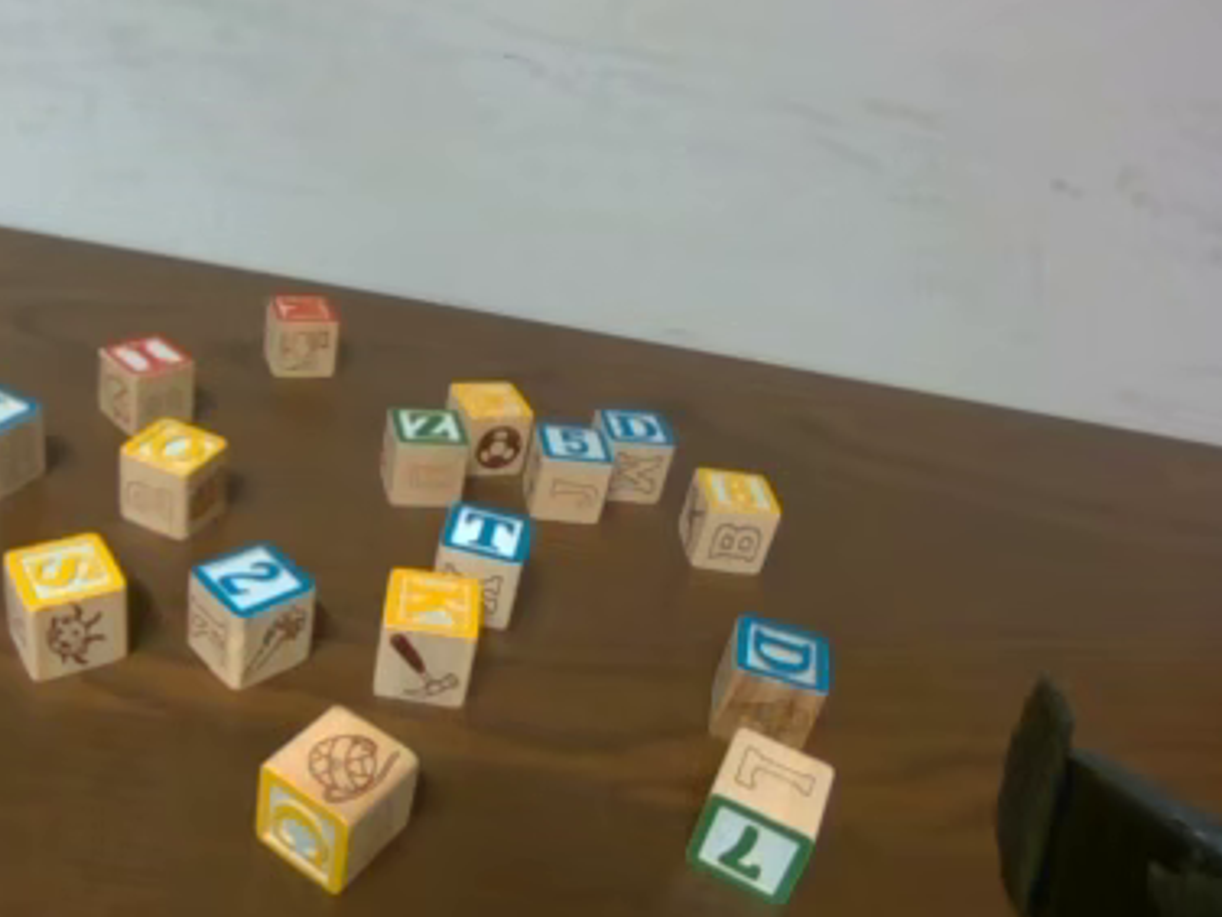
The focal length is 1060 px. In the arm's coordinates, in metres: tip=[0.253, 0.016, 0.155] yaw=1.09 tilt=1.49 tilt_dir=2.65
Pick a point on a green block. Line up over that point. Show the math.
Green block: at (749, 850)
Where the gripper would land: below the image
Gap right in the image ~ 0.097 m
Gap up in the image ~ 0.140 m
Image right, in the arm's axes = (cos(yaw), sin(yaw)) = (cos(1.09), sin(1.09)) = (0.462, 0.887)
Image up, in the arm's axes = (-sin(yaw), cos(yaw)) = (-0.887, 0.462)
Move = gap right * image right + gap up * image up = 0.097 * (0.462, 0.887) + 0.140 * (-0.887, 0.462) = (-0.079, 0.151) m
Target = tip + move = (0.253, 0.016) + (-0.079, 0.151) = (0.174, 0.167) m
Distance to move = sqrt((-0.079)**2 + 0.151**2) = 0.170 m
Lined up to begin with (within 0.02 m)? 0.170 >= 0.02, so no
